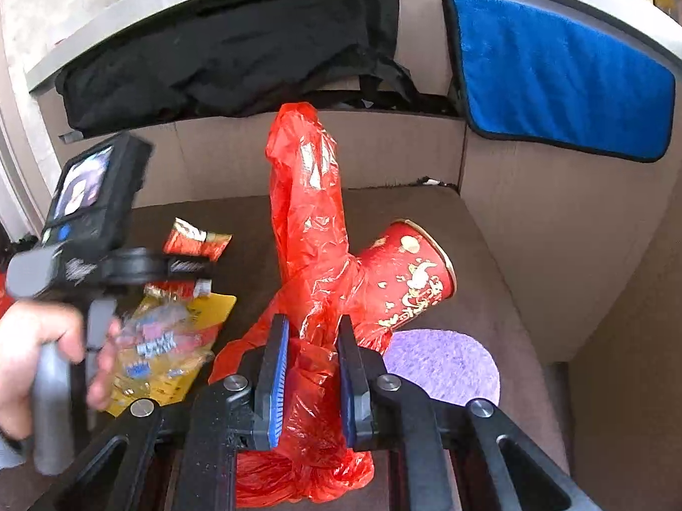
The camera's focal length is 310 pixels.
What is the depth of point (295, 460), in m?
0.088
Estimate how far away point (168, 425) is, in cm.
6.3
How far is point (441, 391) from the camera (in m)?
0.140
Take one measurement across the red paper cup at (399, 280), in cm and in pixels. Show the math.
Physical span ≈ 5.6 cm
Edge pixels: (376, 240), (419, 314)
Span in pixels = √((419 − 376)² + (314 − 240)²) = 86 px
